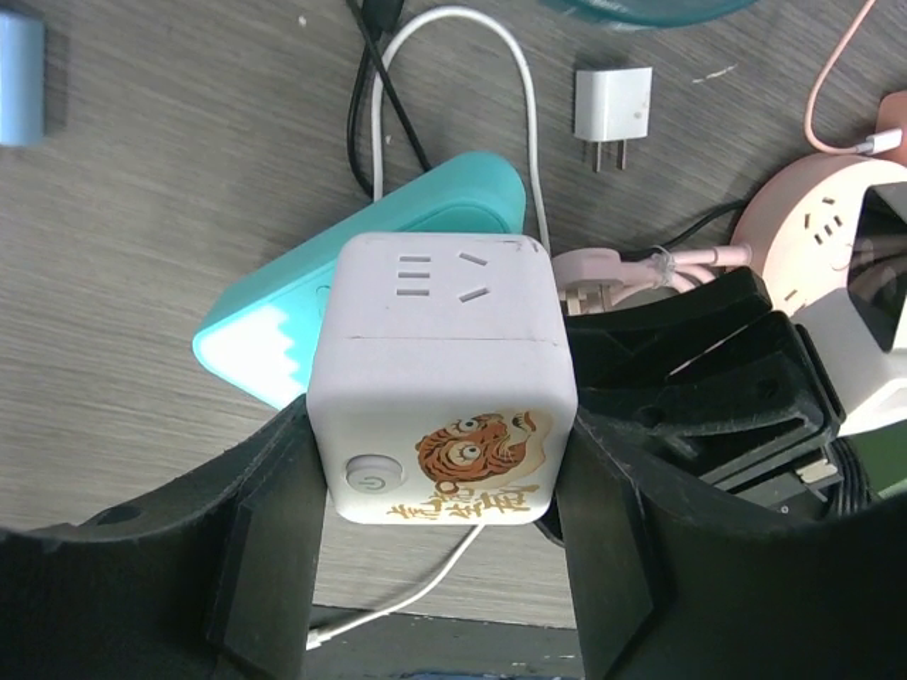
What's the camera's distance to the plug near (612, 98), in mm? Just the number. 235
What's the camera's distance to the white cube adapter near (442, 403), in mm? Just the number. 111
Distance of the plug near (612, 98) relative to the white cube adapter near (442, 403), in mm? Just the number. 183
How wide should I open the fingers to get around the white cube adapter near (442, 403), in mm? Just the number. 54
